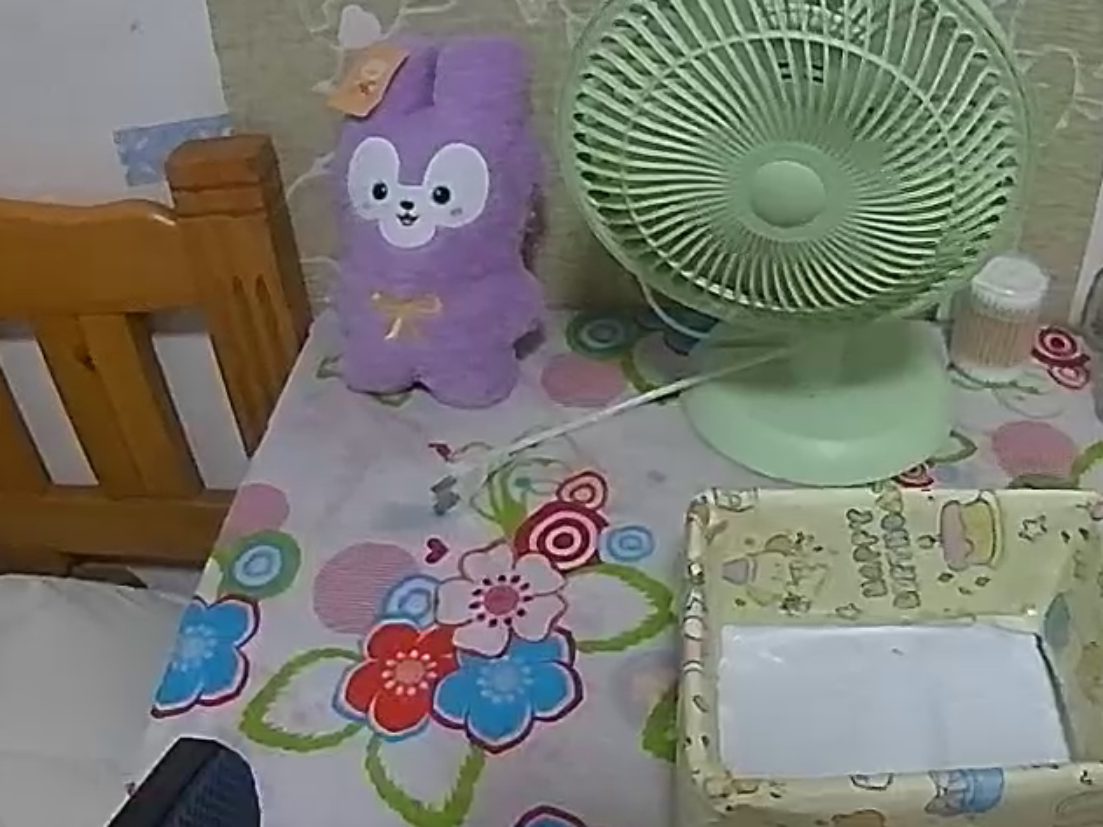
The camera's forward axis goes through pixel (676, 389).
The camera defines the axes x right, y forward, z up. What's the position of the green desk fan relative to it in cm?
(4.0, 42.7, 13.8)
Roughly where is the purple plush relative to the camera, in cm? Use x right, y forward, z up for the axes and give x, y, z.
(-15.5, 62.3, 8.6)
